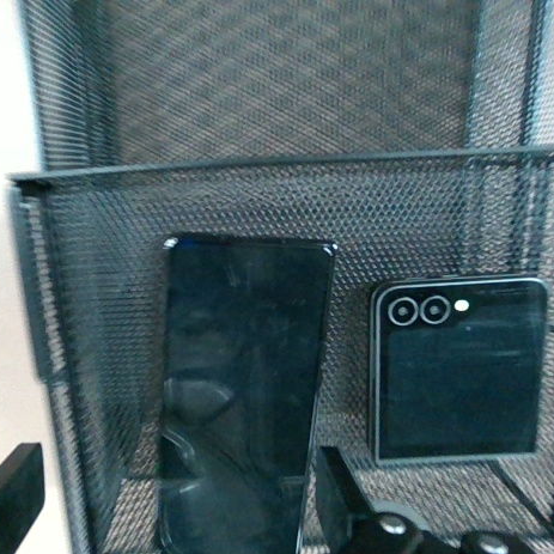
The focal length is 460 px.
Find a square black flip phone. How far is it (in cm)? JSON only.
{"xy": [457, 377], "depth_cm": 19.6}
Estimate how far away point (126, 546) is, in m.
0.240
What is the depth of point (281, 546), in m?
0.223
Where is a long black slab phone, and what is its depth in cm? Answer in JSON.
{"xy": [242, 395], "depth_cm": 20.3}
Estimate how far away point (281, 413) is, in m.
0.205
